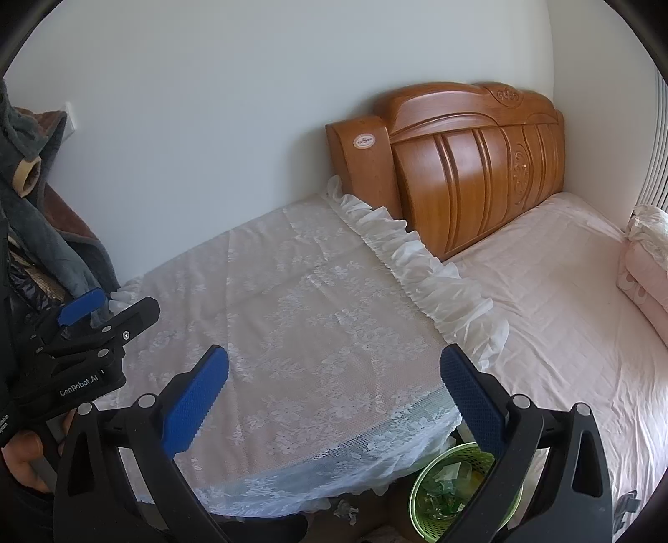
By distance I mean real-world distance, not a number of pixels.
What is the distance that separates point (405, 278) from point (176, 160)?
1.933 ft

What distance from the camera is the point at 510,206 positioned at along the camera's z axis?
86.6cm

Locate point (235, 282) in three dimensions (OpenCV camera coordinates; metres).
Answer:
(-0.197, 0.016, 0.495)

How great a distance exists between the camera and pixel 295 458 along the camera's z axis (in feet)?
0.826

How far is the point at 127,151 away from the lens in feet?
1.401

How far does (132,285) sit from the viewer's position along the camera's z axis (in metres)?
0.574

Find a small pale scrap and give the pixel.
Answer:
[347,510]

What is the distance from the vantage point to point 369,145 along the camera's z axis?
0.573 meters

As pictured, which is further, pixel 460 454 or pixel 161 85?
pixel 460 454

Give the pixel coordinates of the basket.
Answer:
(451, 485)

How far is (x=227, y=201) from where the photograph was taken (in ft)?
2.036

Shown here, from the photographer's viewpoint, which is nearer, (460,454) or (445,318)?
(445,318)

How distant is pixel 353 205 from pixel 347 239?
124 millimetres

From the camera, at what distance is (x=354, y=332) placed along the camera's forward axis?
37.1 cm

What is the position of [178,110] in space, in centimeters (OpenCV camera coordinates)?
(-36.8, -39.2, 43.5)

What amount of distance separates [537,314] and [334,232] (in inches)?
27.21

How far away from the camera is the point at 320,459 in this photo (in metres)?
0.252

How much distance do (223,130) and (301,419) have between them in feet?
2.046

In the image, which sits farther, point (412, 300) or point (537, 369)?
point (537, 369)
